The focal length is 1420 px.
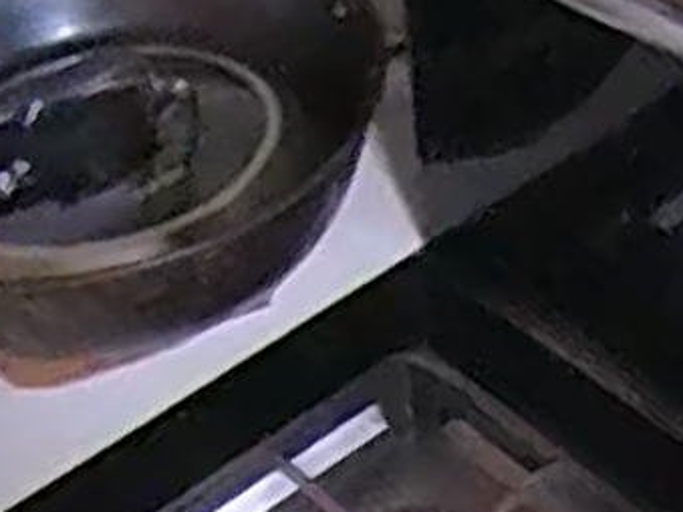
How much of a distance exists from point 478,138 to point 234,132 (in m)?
0.224

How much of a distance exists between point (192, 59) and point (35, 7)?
0.128m

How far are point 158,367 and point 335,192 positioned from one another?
0.548 feet

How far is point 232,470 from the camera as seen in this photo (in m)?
0.859

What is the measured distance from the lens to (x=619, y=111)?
1.033 meters

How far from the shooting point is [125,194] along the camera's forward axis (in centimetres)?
103.3

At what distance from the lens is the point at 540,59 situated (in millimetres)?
974

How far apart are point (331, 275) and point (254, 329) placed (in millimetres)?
63

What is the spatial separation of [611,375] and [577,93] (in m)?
0.202

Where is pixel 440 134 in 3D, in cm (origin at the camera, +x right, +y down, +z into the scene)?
(6.7, -8.3, 96.5)

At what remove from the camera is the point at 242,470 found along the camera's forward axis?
2.806ft

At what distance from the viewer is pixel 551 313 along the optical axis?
98.0 cm

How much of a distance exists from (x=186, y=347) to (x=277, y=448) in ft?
0.394

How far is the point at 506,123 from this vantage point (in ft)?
3.241

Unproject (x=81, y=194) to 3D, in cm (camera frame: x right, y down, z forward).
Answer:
(-18.6, -4.4, 102.9)

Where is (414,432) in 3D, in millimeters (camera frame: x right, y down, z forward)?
(48, 117, 933)

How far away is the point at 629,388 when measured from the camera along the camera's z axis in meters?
0.974

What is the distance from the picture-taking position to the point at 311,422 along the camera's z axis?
2.895 ft
